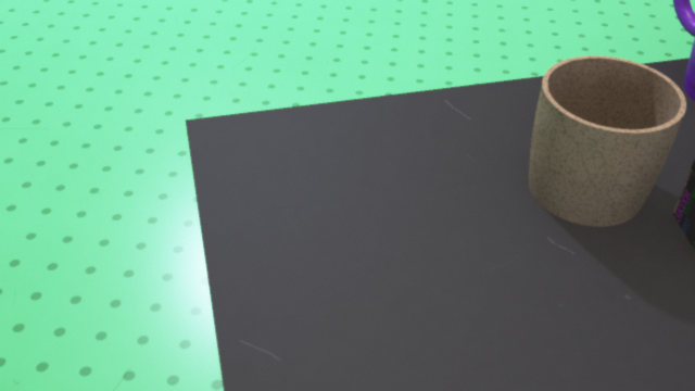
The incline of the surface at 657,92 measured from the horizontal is 90°.
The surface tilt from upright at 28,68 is 90°.
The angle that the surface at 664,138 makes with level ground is 89°.
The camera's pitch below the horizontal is 41°.
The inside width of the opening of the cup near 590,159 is 6.0 cm.
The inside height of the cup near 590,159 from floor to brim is 5.2 cm.
